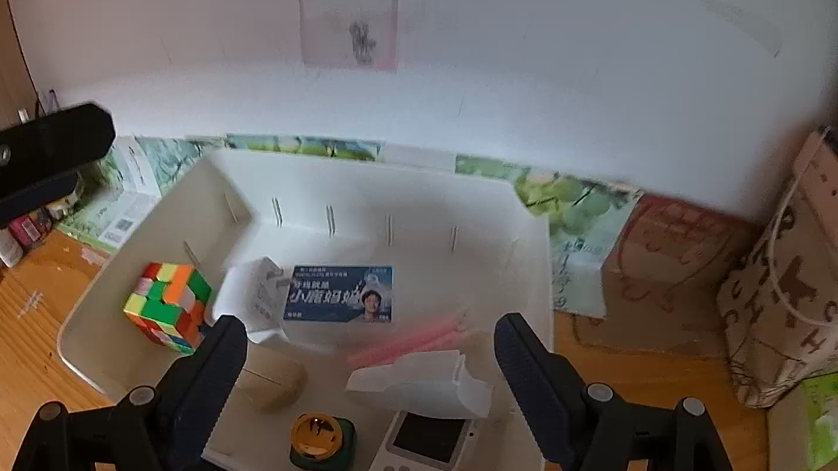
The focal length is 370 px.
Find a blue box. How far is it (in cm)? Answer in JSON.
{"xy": [325, 294], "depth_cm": 27.0}
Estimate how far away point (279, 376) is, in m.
0.233
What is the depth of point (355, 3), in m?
0.217
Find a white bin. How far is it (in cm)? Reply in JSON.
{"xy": [462, 246], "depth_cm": 32.5}
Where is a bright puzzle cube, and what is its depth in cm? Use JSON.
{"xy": [167, 302], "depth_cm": 24.1}
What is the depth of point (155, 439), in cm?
6.3
